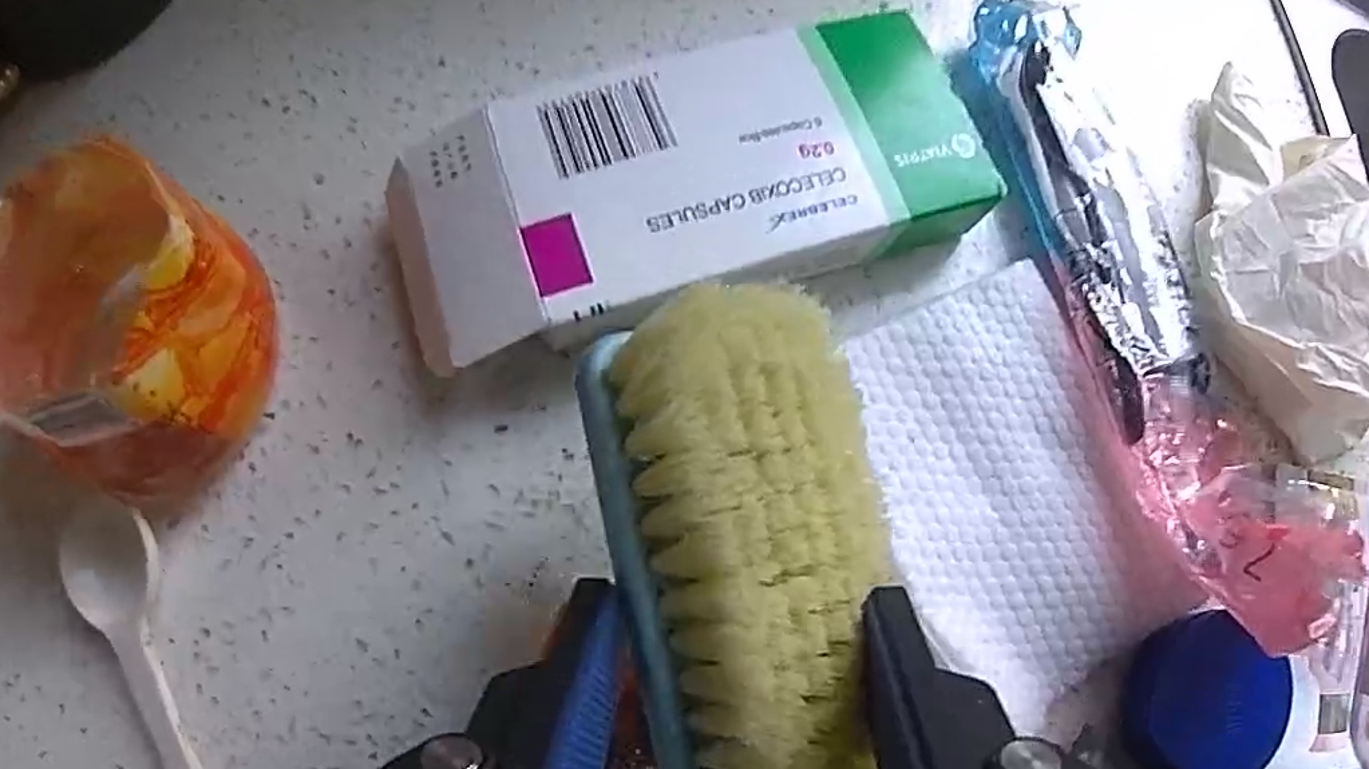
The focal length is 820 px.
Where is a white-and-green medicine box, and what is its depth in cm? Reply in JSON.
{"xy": [696, 189], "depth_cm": 15.7}
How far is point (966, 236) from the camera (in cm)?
19.1
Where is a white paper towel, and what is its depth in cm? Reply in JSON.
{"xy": [990, 456], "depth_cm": 17.3}
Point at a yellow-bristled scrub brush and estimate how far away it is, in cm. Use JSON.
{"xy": [736, 550], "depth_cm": 10.4}
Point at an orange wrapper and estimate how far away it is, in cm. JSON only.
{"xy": [114, 349], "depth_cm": 10.1}
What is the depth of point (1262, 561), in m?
0.155
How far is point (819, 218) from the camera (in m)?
0.158
